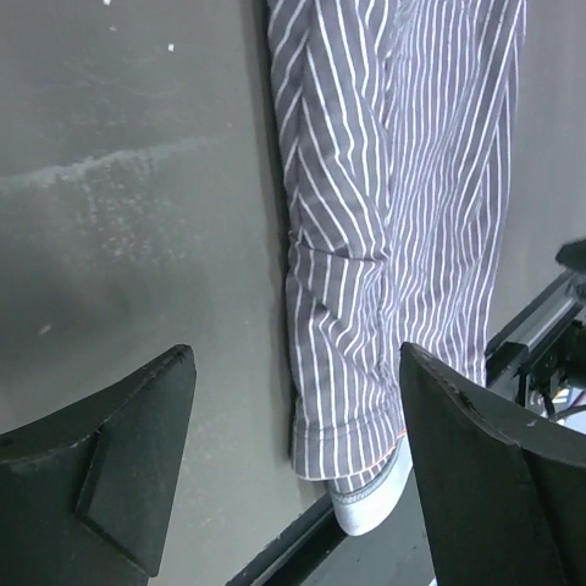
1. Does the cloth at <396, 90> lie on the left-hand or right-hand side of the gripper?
Right.
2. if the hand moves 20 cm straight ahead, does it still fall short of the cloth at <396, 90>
Nope.
